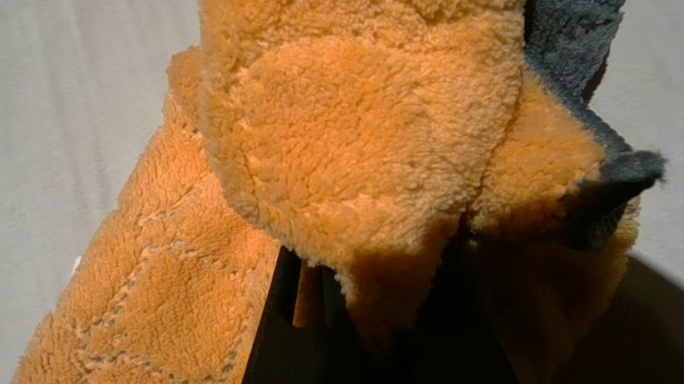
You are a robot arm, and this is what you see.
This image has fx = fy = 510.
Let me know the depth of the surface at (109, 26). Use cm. 16.2 cm, roughly.
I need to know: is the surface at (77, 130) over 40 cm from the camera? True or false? false
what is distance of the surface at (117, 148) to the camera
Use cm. Roughly 15.4 cm from the viewpoint.
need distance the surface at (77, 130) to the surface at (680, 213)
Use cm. roughly 17.0 cm
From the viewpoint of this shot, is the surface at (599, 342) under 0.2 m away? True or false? true
